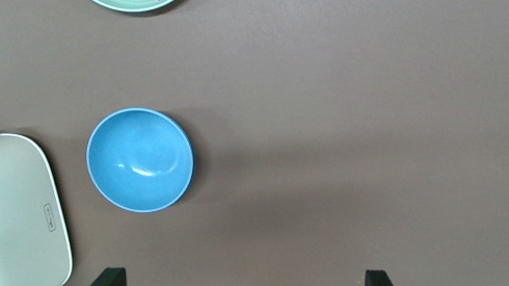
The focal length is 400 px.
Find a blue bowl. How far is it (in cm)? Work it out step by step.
Position in the image: (139, 157)
Endpoints: (86, 160), (192, 160)
Span in the image = 192 - 86 = 106 px
Actual span ≈ 13.3 cm
Distance from the camera = focal length * actual span / span in the image = 400 * 13.3 / 106 = 50.2 cm
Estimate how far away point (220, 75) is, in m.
0.53
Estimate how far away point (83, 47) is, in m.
0.53
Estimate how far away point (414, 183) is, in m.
0.55
